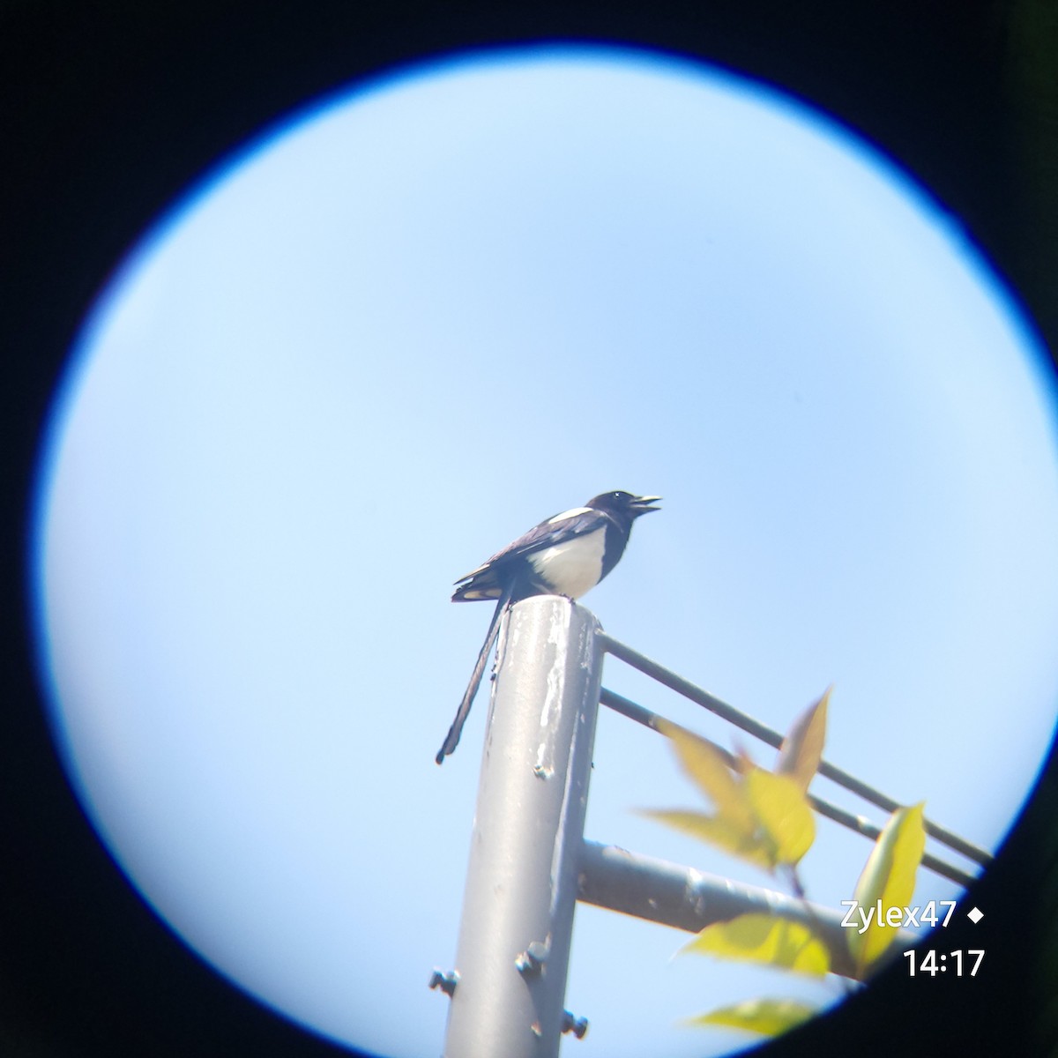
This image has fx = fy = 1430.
- the yellow-green leaf at <889, 882> longest visible dimension: 12.7cm
- the leafy branch width across: 18.9cm
